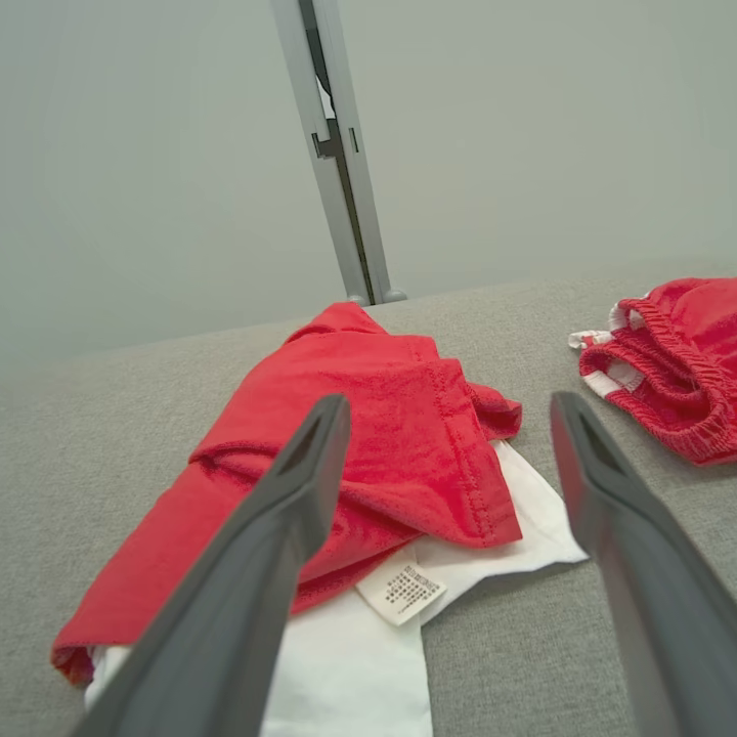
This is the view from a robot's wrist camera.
How wide is the small label, for grasping purposes? (Unit: cm)
=> 2.5 cm
Where along the depth axis is the small label, counting from the camera? (Unit: cm)
=> 21.1 cm
